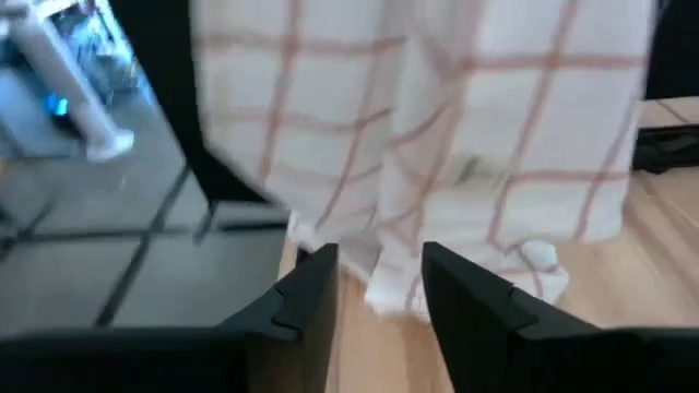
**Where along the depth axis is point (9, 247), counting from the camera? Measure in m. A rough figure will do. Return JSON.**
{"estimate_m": 2.1}

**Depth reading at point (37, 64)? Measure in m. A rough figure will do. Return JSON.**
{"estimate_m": 2.5}

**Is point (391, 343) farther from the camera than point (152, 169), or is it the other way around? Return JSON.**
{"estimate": "point (152, 169)"}

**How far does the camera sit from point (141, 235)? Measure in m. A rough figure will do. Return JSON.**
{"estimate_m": 2.0}

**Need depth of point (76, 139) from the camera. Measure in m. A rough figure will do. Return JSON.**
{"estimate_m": 3.1}

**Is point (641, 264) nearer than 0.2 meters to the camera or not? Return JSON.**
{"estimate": false}

